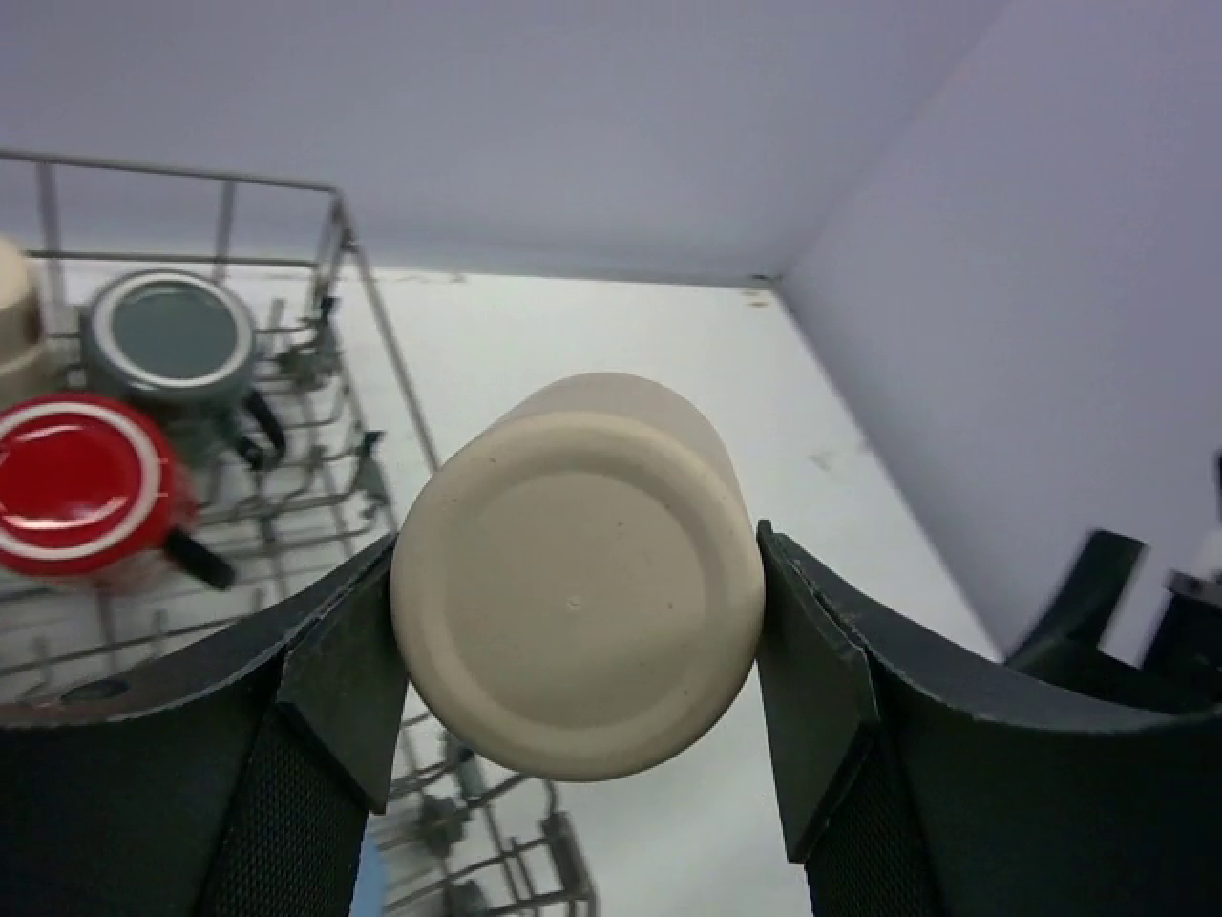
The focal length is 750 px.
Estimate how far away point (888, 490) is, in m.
0.85
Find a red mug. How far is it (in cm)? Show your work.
Location: (75, 488)
Edges: (117, 402), (117, 591)
Size in the image = 591 - 402 = 189 px
True size ≈ 8.8 cm
Distance = focal length × true size / size in the image = 750 × 8.8 / 189 = 34.9 cm
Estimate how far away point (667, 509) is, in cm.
11.3
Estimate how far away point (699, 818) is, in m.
0.52
